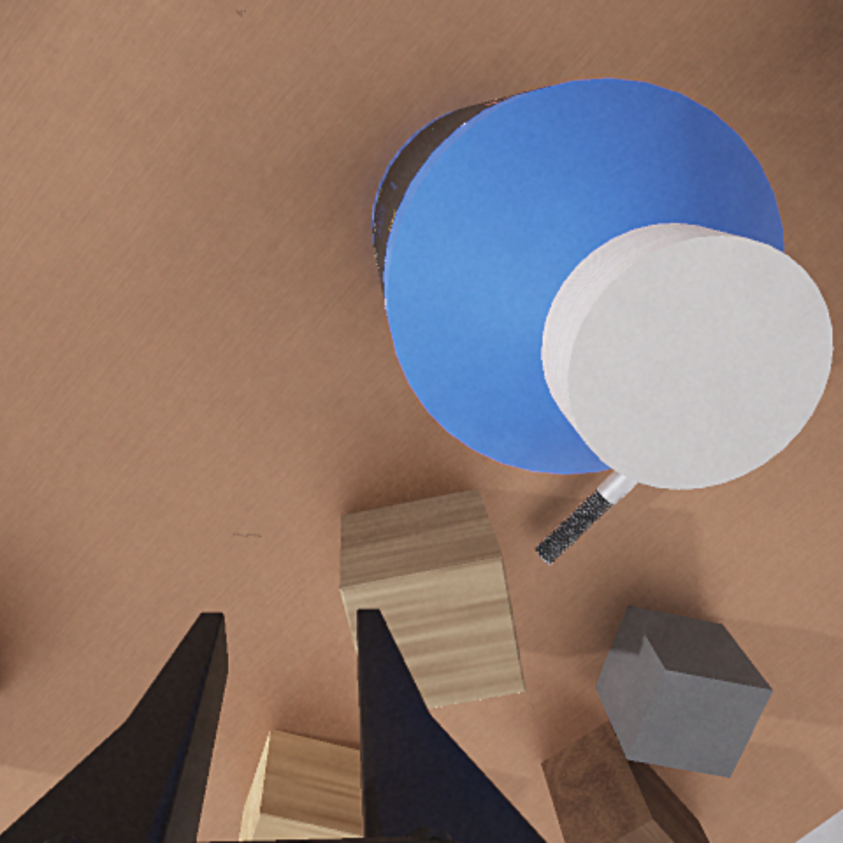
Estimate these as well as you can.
The approach-axis offset between the TCP and the bolt is 4 inches.
The horizontal and vertical correction to target the block at pixel x=613, y=796 is 4 inches to the right and 5 inches down.
In the end effector frame, the vertical misalignment between the approach axis and the block at pixel x=304, y=791 is 5 inches down.
Only counting the approach direction, the block at pixel x=680, y=692 is forward of the fingertip plane by 3 inches.
The forward distance from the fingertips along the approach axis to the block at pixel x=613, y=796 is 4 inches.
Compared with the jaws, the bolt is off to the right.
Measured in the wrist cam image, the block at pixel x=680, y=692's vertical distance from the end effector's aim line is 3 inches down.
The move that takes the tool tip to the surface at x=394, y=304, in its own frame, is 1 inch to the right, 2 inches up and 1 inch forward.
